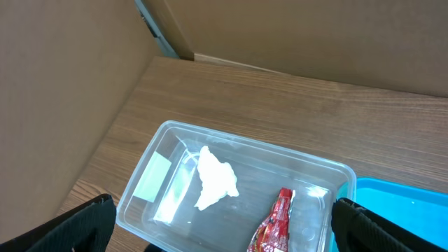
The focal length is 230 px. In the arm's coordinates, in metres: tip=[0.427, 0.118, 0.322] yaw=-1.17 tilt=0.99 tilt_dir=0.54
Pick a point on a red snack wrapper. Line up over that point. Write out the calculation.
Red snack wrapper: pixel (271, 235)
Going straight down, the gripper lands at: (263, 242)
Gap right in the picture ≈ 0.012 m
Gap up in the picture ≈ 0.009 m
Picture right, in the arm's axes = (cos(yaw), sin(yaw)) = (cos(-1.17), sin(-1.17)) = (0.390, -0.921)
Picture up, in the arm's axes = (-sin(yaw), cos(yaw)) = (0.921, 0.390)
Move = gap right × picture right + gap up × picture up = 0.012 × (0.390, -0.921) + 0.009 × (0.921, 0.390) = (0.013, -0.008) m
New position = tip + move = (0.427, 0.118) + (0.013, -0.008) = (0.440, 0.110) m
Distance to move = √(0.013² + (-0.008)²) = 0.015 m
Lined up to begin with (within 0.02 m)? 0.015 < 0.02, so yes
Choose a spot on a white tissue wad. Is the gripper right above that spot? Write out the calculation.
White tissue wad: pixel (217, 175)
Going straight down, the gripper lands at: (263, 242)
Gap right in the picture ≈ -0.071 m
Gap up in the picture ≈ 0.104 m
Picture right, in the arm's axes = (cos(yaw), sin(yaw)) = (cos(-1.17), sin(-1.17)) = (0.390, -0.921)
Picture up, in the arm's axes = (-sin(yaw), cos(yaw)) = (0.921, 0.390)
Move = gap right × picture right + gap up × picture up = -0.071 × (0.390, -0.921) + 0.104 × (0.921, 0.390) = (0.068, 0.106) m
New position = tip + move = (0.427, 0.118) + (0.068, 0.106) = (0.495, 0.224) m
Distance to move = √(0.068² + 0.106²) = 0.126 m
Lined up (within 0.02 m)? 0.126 ≥ 0.02, so no
